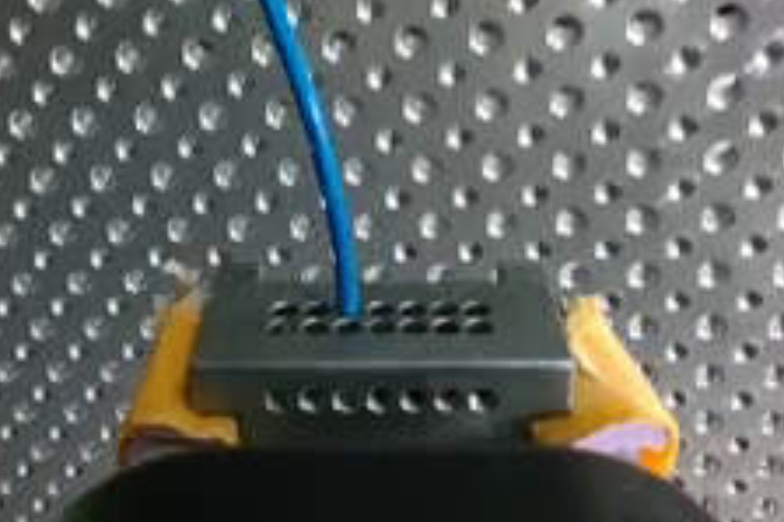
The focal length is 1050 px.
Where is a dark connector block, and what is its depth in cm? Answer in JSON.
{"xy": [386, 348], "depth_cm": 11.4}
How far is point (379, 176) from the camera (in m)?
0.307
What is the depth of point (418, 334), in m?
0.116
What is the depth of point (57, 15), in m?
0.293
